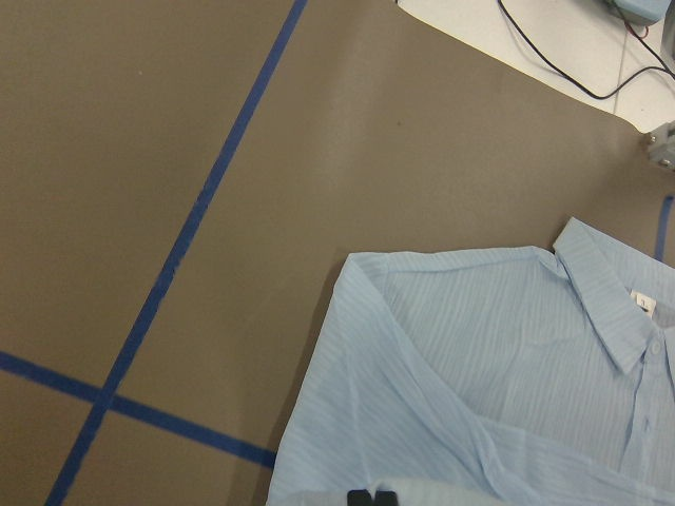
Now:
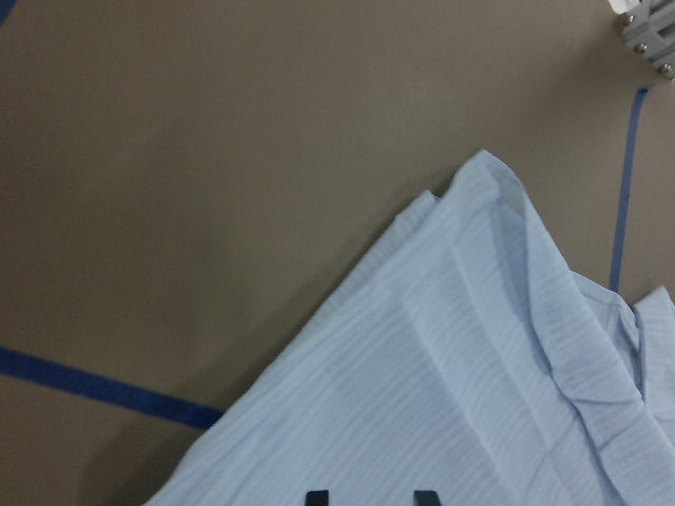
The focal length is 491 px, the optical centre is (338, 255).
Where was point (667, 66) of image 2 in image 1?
out of view
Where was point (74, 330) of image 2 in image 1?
[245, 409]
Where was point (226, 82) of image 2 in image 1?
[331, 239]
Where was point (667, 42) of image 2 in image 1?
out of view
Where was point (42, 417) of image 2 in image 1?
[228, 464]
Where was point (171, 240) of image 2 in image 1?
[299, 349]
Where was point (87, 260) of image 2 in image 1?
[251, 364]
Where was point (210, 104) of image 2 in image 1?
[321, 255]
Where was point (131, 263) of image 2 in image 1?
[276, 365]
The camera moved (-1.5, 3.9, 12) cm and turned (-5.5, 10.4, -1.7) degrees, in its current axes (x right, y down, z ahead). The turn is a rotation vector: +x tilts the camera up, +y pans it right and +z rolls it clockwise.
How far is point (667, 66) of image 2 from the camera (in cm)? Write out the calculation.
Same point in image 1: out of view, so can't triangulate
Depth ~ 41.0 cm
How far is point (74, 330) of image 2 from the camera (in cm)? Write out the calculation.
Same point in image 1: (245, 409)
Lens distortion: small
With the camera's turn undone = (245, 409) rotated by (5.5, -10.4, 1.7) degrees = (148, 361)
Parallax in x = 148 - 74 = 74 px
Pixels from centre = 148 - 338 = -190 px
Depth = (focal length * move right - pixels from centre * move ahead) / parallax = (491 * (-1.5) - (-190) * 12) / 74 = (-736.5 - (-2280)) / 74 = 1543.5 / 74 = 20.9 cm
